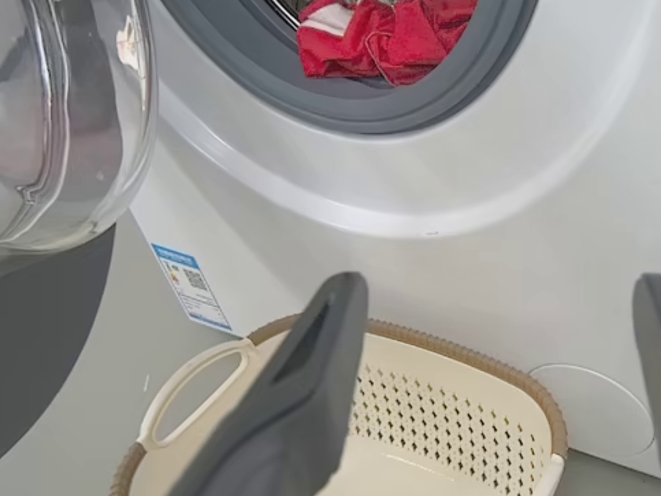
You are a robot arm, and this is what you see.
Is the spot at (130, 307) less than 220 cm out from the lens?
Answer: Yes.
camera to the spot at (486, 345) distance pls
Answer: 52.8 cm.
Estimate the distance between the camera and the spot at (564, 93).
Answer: 36.6 cm.
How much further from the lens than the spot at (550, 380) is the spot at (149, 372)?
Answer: 29.8 cm.
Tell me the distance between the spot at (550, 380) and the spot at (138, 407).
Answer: 44.6 cm.
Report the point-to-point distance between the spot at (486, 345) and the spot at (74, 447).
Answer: 44.1 cm.
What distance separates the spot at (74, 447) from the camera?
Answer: 74.4 cm.
